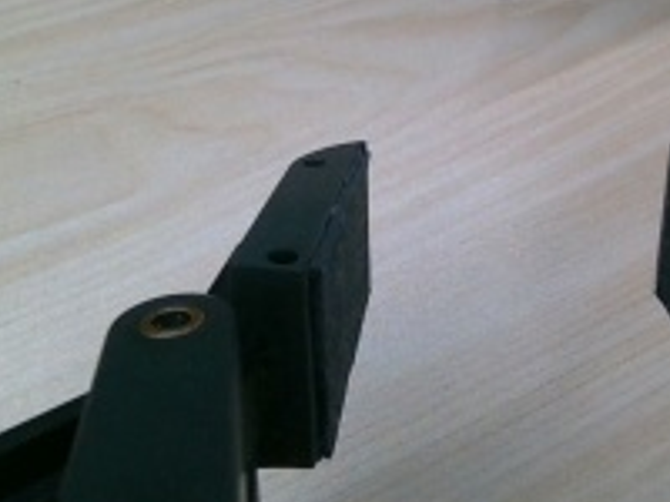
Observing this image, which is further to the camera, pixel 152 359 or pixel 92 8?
pixel 92 8

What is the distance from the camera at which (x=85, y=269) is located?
0.551 ft

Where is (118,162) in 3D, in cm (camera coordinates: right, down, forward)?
(-4.9, -2.1, 18.1)

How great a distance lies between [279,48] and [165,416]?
0.145 meters

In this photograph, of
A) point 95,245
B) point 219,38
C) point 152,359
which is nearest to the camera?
point 152,359

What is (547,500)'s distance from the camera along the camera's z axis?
13.6 centimetres

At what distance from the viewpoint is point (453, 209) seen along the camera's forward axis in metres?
0.168

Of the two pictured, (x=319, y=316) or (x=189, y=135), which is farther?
(x=189, y=135)

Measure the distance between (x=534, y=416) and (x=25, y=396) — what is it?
0.100m

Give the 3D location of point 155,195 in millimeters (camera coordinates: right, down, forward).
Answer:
(-40, -13, 176)

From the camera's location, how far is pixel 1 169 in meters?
0.182

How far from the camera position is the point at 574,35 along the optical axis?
190 mm

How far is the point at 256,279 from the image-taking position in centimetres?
8.1

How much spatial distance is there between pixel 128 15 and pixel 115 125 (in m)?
0.037

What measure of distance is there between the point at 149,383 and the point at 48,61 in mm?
151

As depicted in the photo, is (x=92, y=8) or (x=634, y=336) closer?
(x=634, y=336)

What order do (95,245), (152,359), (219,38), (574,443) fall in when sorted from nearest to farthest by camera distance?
(152,359)
(574,443)
(95,245)
(219,38)

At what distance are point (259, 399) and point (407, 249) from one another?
84 mm

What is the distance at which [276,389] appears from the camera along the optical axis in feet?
0.280

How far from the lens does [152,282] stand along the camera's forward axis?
165mm

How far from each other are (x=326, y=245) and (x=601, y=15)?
0.146m

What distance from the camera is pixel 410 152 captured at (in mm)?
176

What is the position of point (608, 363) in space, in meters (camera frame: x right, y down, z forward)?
(0.057, 0.024, 0.147)
